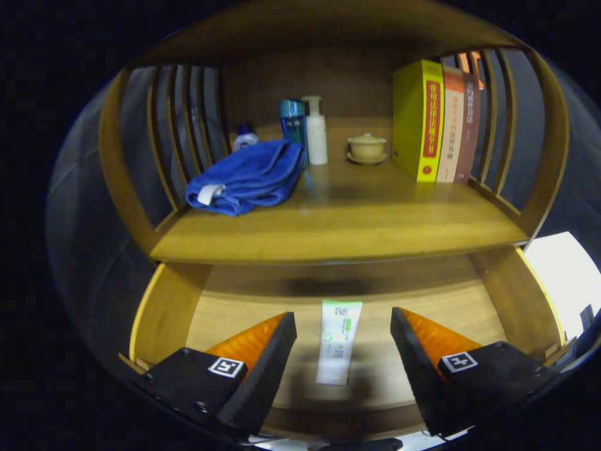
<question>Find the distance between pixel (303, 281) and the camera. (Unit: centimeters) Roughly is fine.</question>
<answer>32</answer>
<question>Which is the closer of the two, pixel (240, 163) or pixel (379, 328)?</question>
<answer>pixel (379, 328)</answer>
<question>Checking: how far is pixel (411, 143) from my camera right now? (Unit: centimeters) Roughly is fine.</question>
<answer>31</answer>
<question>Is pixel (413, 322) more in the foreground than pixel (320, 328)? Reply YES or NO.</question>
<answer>YES</answer>
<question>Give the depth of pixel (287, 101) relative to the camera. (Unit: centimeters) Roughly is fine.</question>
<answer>34</answer>
